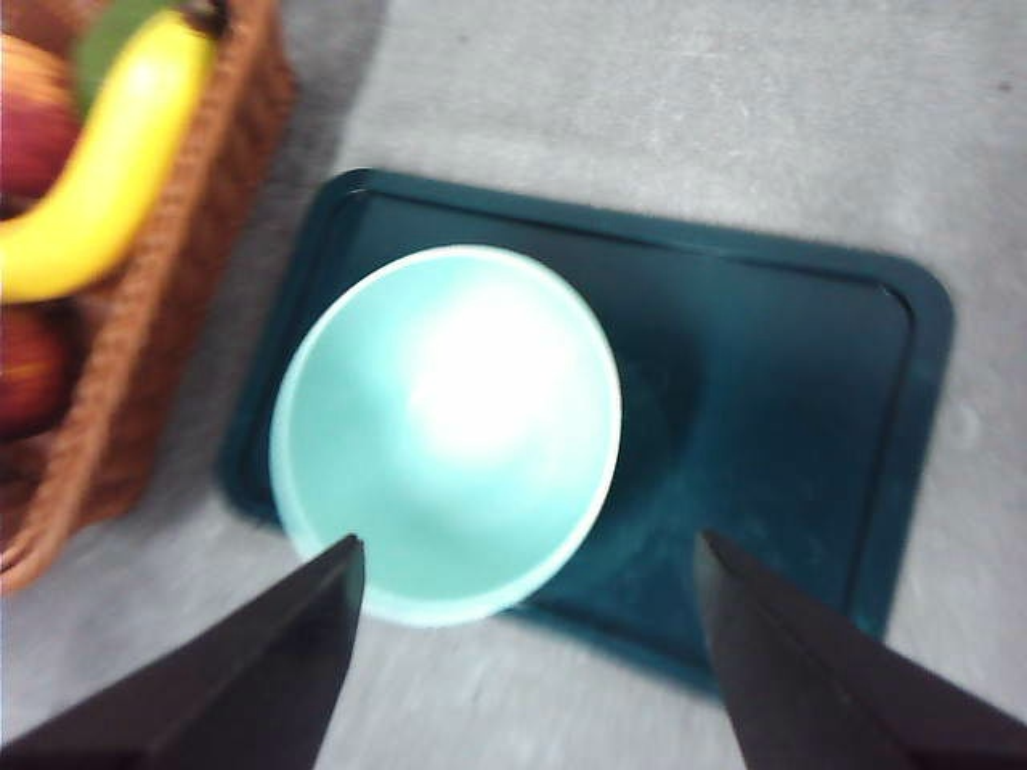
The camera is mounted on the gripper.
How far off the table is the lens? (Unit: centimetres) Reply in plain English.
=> It's 27.4 cm up.
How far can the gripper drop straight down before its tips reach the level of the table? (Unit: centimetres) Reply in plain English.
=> I'd estimate 15.2 cm.
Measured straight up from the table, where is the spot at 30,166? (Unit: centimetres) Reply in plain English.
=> It's 5.1 cm up.
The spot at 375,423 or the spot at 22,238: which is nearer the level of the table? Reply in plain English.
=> The spot at 375,423 is lower.
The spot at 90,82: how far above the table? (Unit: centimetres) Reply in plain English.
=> It's 5.8 cm up.
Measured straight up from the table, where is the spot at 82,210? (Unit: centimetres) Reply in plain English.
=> Its height is 5.3 cm.
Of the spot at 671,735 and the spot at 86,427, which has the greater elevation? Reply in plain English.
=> The spot at 86,427 is higher.
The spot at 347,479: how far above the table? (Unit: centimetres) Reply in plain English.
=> It's 3.4 cm up.
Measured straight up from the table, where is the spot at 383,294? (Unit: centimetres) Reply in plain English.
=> It's 4.8 cm up.
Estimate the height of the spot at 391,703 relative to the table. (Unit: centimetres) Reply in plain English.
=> It's 0.0 cm up.
